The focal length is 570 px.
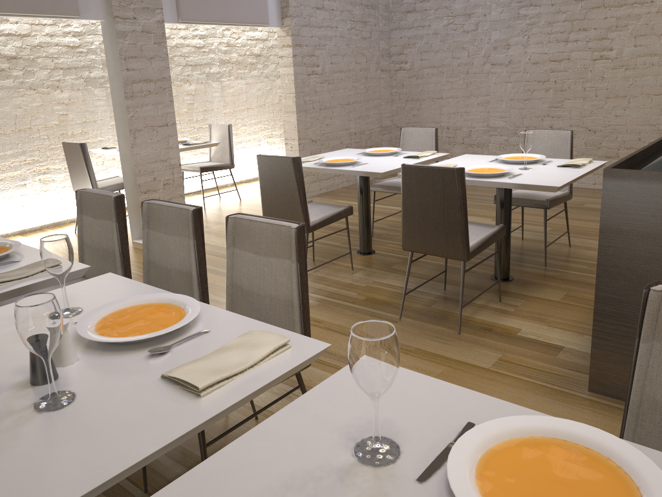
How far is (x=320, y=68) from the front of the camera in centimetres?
673

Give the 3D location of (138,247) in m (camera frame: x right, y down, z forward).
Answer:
(-1.71, 0.20, 5.09)

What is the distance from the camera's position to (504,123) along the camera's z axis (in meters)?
7.00

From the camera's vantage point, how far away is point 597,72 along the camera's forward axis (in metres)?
6.22

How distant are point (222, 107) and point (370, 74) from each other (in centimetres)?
200

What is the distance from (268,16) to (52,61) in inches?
88.9

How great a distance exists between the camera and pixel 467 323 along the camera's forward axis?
3229 millimetres

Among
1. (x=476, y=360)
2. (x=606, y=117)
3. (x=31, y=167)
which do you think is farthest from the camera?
(x=606, y=117)

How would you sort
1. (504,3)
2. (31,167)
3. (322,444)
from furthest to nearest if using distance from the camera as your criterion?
(504,3) > (31,167) > (322,444)

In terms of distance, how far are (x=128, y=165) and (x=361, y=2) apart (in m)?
3.72

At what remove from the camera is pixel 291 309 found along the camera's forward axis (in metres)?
2.00

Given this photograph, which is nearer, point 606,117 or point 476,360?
point 476,360

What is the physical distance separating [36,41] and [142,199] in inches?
81.9

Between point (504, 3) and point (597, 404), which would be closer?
point (597, 404)

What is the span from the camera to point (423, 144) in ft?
16.5

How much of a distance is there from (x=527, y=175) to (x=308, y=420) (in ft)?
8.79

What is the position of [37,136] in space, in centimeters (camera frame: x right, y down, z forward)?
(-297, -88, 578)

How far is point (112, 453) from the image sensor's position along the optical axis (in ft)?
3.35

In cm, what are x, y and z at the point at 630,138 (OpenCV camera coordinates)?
(322, -93, 616)

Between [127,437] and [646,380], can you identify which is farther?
[646,380]

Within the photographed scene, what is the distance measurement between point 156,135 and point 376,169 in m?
2.31

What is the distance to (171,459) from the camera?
7.20 feet

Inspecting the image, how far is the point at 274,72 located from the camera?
821cm
